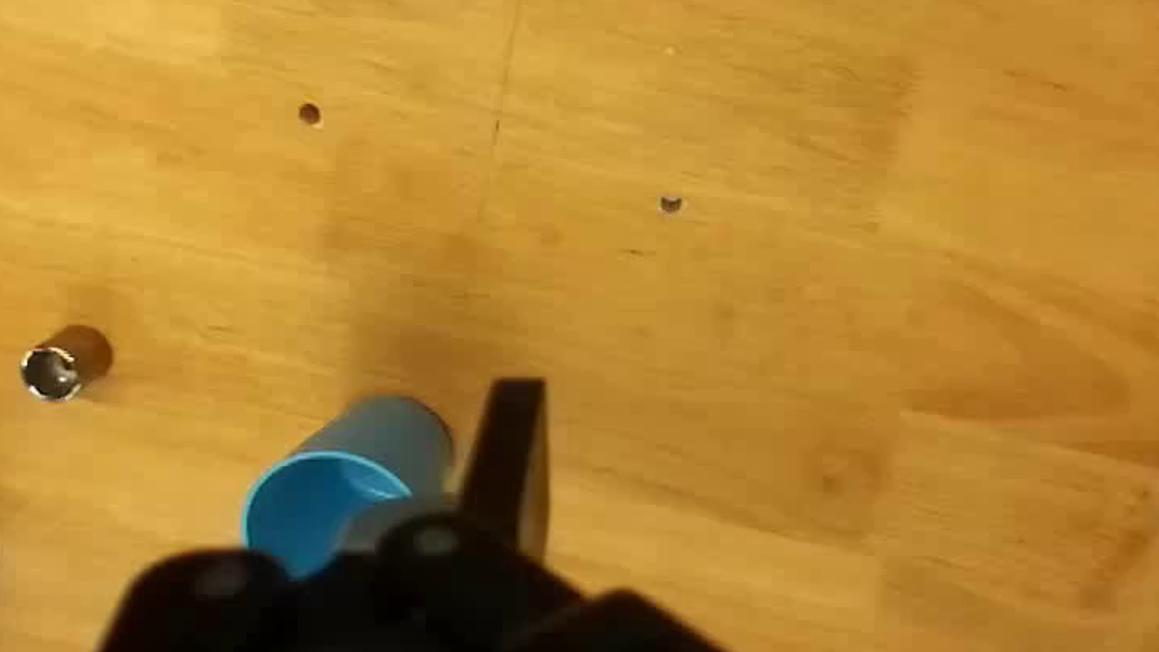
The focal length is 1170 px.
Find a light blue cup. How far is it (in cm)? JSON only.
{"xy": [311, 505], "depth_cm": 50.2}
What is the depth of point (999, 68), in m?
0.475
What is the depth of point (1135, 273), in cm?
49.6
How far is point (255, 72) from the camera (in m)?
0.504
